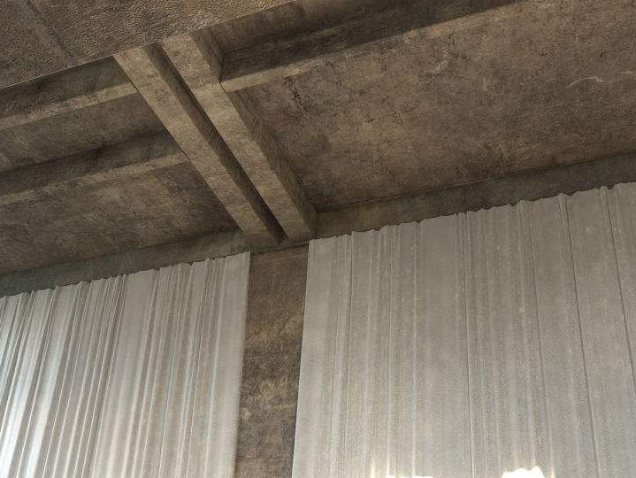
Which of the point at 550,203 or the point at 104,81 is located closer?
the point at 104,81

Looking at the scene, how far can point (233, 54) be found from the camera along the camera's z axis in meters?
10.9

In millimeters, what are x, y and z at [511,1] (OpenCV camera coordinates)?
(2221, -2685, 9498)

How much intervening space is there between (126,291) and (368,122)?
5391mm

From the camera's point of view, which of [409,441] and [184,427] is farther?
[184,427]

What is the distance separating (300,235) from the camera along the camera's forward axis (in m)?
13.3

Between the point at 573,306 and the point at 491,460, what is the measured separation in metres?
2.49

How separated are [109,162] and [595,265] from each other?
7.38m

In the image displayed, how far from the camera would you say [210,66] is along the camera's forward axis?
10.5 metres

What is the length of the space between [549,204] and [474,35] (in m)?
2.87

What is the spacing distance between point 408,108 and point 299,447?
5.12m

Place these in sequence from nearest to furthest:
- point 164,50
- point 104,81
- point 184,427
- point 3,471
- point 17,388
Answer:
point 164,50, point 104,81, point 184,427, point 3,471, point 17,388

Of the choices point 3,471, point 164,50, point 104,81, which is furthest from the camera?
point 3,471

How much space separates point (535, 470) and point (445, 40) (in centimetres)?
565

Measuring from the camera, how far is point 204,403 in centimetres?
1204

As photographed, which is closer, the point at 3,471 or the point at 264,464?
the point at 264,464

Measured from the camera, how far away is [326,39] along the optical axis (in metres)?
10.3

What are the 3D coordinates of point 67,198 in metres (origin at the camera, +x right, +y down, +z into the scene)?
(-4.34, -0.68, 13.65)

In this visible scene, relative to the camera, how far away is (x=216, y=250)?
46.0 feet

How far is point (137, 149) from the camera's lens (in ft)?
40.0

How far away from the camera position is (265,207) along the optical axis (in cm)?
1329

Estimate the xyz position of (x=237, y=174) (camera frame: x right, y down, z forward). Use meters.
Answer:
(-1.26, -0.98, 12.40)

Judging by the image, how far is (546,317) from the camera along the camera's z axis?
10813 mm
